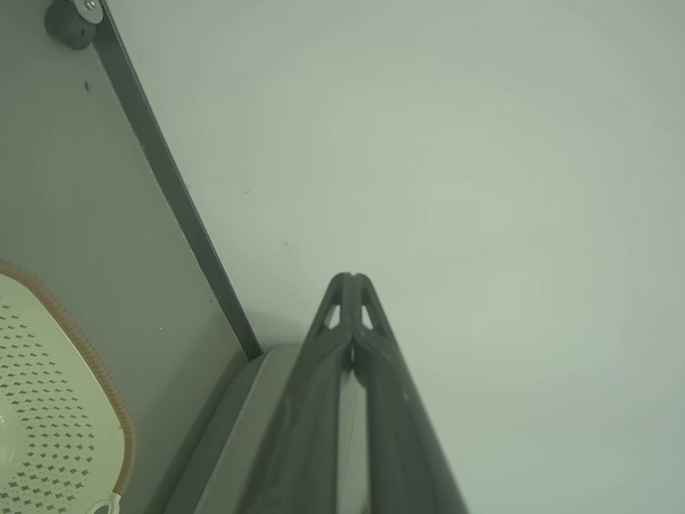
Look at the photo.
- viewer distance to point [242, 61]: 56.9cm.
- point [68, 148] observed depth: 52.4cm.
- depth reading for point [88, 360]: 37.0cm.
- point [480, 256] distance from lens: 66.8cm.
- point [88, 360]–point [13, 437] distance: 16.3cm.
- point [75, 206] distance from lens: 52.2cm.
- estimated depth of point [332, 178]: 64.1cm.
